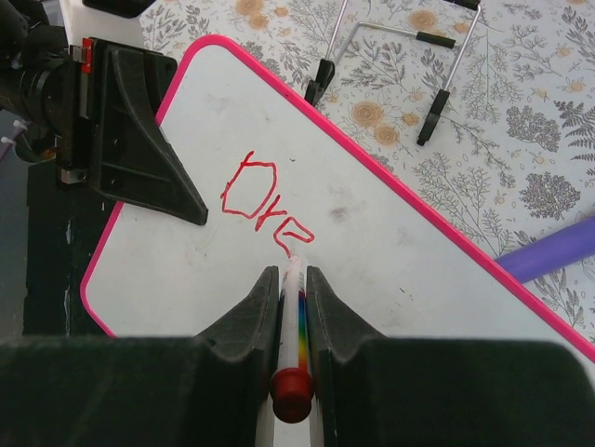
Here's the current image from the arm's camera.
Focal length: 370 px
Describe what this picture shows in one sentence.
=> A black gripper holds a pen with a red end over a white board with red lines drawn on it, while another black gripper holds the board's edge above a floral-patterned surface.
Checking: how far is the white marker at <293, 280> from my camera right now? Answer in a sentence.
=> Its depth is about 15.0 centimetres.
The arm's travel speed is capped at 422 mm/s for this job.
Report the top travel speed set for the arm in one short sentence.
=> The arm's travel speed is capped at 422 mm/s.
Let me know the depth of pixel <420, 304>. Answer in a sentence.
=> Pixel <420, 304> sits about 20.5 centimetres away.
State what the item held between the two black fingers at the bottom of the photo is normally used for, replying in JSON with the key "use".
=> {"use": "writing or drawing"}
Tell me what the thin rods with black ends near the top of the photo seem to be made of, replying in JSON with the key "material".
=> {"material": "metal"}
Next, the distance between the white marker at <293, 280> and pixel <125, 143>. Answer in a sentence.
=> They're about 17.2 centimetres apart.
